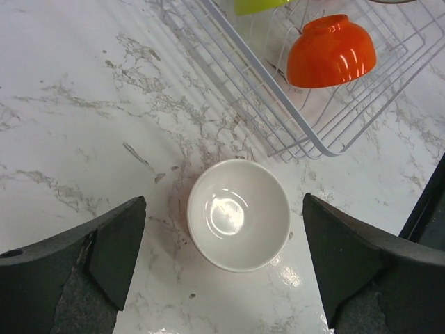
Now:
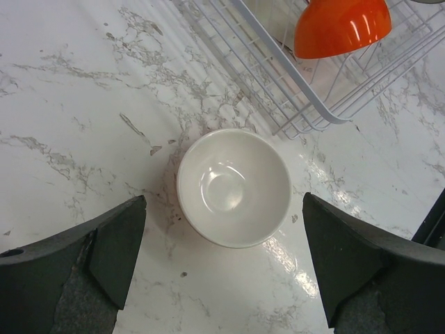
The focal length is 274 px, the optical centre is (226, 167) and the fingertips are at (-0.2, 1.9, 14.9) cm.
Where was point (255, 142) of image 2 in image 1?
[255, 170]
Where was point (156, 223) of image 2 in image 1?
[164, 249]
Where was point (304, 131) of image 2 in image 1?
[299, 157]
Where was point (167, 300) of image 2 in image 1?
[177, 322]
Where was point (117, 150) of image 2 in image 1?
[122, 180]
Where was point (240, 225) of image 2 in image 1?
[242, 247]
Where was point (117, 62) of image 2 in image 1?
[117, 91]
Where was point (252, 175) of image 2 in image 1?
[252, 198]
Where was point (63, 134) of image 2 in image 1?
[69, 166]
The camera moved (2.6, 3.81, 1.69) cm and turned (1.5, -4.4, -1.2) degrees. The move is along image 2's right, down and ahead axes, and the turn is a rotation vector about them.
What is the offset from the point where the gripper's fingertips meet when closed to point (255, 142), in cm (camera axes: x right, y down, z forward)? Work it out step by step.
Match in image 1: (255, 170)
Lens distortion: small
Corrected for the turn = (255, 170) rotated by (-1.5, 4.4, 1.2) degrees = (276, 178)
Parallax in y = 178 − 142 = 36 px
Pixels from centre = 178 − 167 = 11 px
Depth = (focal length × move down − pixels from centre × move ahead) / parallax = (274 × 3.81 − 11 × 1.69) / 36 = (1043.94 − 18.59) / 36 = 1025.35 / 36 = 28.5 cm
Right of the camera = (x − centre x) × depth / focal length = (255 − 226) × 28.5 / 274 = 3.0 cm
Down from the camera = (y − centre y) × depth / focal length = (142 − 167) × 28.5 / 274 = -2.6 cm
From the fingertips = (right, down, depth) − fingertips = (3.0, -2.6, 28.5) − (-0.2, 1.9, 14.9) = (3.2, -4.5, 13.6) cm
Is that point where the fingertips would close? no
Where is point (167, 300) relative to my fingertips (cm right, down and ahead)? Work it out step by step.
Match in image 1: (177, 322)
Lens distortion: small
Corrected for the turn = (177, 322) rotated by (-1.5, 4.4, 1.2) degrees = (195, 329)
Parallax in y = 329 − 300 = 29 px
Pixels from centre = 329 − 167 = 162 px
Depth = (focal length × move down − pixels from centre × move ahead) / parallax = (274 × 3.81 − 162 × 1.69) / 29 = (1043.94 − 273.78) / 29 = 770.16 / 29 = 26.6 cm
Right of the camera ≈ -5.8 cm
Down from the camera ≈ 13.1 cm
From the fingertips = (right, down, depth) − fingertips = (-5.8, 13.1, 26.6) − (-0.2, 1.9, 14.9) = (-5.6, 11.2, 11.7) cm
Is that point where the fingertips would close? no
